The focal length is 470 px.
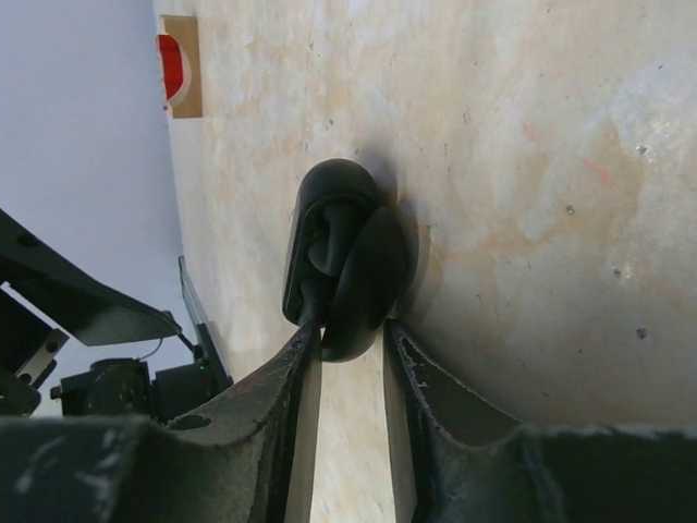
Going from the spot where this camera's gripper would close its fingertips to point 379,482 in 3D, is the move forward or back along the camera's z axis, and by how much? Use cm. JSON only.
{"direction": "forward", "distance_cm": 3.2}

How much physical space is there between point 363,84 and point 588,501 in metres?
0.14

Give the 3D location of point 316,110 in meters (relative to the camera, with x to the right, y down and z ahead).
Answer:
(-0.012, -0.058, 0.182)

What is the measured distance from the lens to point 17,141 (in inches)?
25.38

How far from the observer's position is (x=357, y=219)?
13.4cm

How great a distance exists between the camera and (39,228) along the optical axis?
69.4 cm

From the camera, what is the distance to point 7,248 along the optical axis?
218 mm

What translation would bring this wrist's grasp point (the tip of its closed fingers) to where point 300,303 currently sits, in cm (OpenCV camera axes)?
(-1.7, -0.8, 0.5)

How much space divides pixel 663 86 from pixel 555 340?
0.158 feet

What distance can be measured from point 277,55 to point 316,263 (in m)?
0.12

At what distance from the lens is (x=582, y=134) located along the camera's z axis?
0.08 meters

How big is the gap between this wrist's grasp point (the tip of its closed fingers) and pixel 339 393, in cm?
6.9

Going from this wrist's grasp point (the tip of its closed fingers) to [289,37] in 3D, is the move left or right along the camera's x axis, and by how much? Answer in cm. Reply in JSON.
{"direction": "left", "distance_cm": 2.6}

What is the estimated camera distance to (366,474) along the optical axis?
0.19 meters

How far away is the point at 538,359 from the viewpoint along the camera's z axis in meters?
0.10

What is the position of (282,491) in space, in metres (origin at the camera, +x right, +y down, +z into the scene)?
(-0.010, 0.034, 0.070)

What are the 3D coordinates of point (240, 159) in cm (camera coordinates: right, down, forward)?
(-7.0, -6.6, 30.8)

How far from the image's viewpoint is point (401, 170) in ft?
0.44

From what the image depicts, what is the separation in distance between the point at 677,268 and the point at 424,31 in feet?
0.26

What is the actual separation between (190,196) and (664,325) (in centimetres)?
55.3

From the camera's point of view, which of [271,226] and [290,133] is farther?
[271,226]

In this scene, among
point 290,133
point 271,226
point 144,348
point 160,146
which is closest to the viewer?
point 290,133

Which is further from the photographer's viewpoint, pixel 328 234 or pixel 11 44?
pixel 11 44

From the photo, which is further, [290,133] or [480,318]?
[290,133]

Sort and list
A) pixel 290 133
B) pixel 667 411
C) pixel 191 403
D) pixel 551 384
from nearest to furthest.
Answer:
pixel 667 411 < pixel 551 384 < pixel 290 133 < pixel 191 403

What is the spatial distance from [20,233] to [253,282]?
5.45 inches

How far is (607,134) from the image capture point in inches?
2.95
